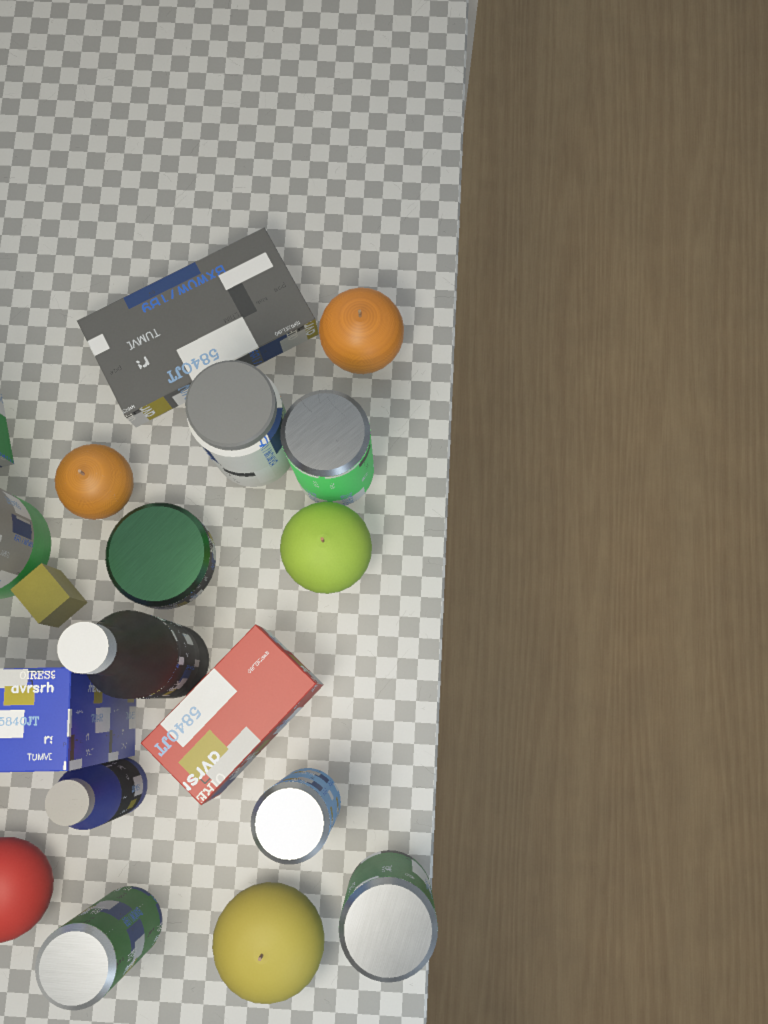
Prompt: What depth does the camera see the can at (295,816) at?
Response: roughly 637 mm

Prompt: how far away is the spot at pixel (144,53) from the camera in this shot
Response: roughly 896 mm

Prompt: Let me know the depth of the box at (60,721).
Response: roughly 622 mm

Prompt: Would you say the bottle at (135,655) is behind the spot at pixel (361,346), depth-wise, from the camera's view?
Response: nope

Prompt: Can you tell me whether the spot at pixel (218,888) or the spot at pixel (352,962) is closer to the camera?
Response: the spot at pixel (352,962)

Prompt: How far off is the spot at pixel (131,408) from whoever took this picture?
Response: roughly 794 mm

